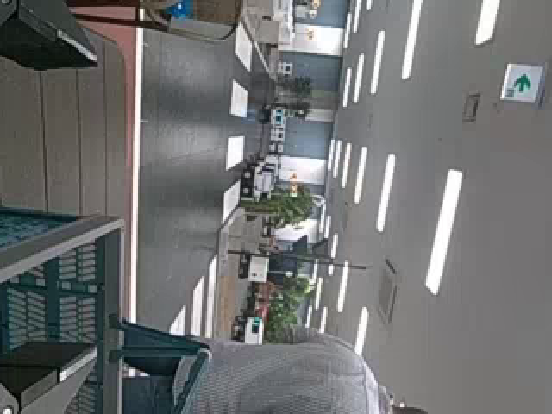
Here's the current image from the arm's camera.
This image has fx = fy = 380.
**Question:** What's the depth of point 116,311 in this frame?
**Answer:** Roughly 44.4 centimeters

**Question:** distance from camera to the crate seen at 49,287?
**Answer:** Roughly 44.4 centimeters

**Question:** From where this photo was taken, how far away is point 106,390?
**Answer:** Roughly 46.4 centimeters

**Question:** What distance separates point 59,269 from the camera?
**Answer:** Roughly 44.0 centimeters

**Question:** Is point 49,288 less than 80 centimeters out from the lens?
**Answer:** Yes

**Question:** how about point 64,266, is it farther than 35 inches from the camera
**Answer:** No

